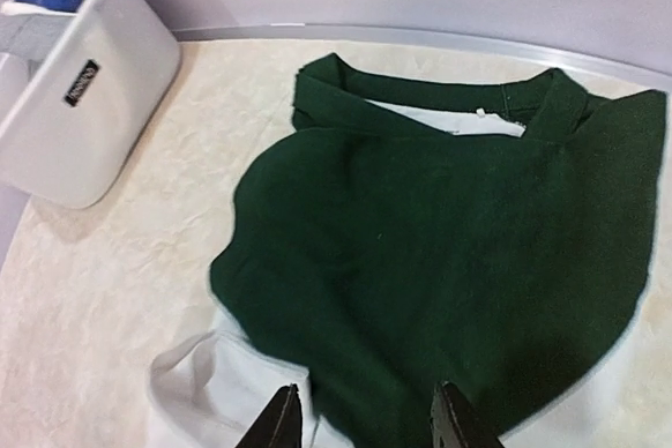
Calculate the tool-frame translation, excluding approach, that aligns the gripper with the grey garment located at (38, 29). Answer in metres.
The alignment correction needed for the grey garment located at (38, 29) in the end effector's frame is 0.326 meters to the left and 0.128 meters up.

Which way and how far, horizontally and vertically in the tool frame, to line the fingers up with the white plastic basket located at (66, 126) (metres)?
It's 0.268 meters to the left and 0.030 meters up.

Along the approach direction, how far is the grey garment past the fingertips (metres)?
Still 0.263 meters.

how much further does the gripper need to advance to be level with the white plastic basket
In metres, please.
It's 0.224 meters.

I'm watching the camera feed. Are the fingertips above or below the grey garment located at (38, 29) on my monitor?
The fingertips appear below the grey garment located at (38, 29) in the picture.

